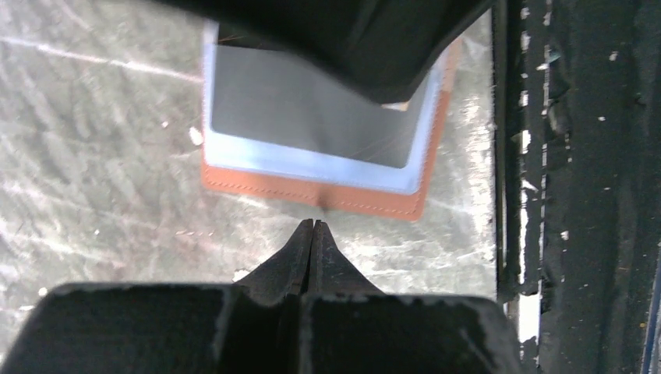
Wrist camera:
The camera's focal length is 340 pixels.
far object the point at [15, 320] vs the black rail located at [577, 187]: point at [15, 320]
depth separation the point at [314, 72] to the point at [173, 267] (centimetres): 4.8
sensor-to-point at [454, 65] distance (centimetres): 13.8
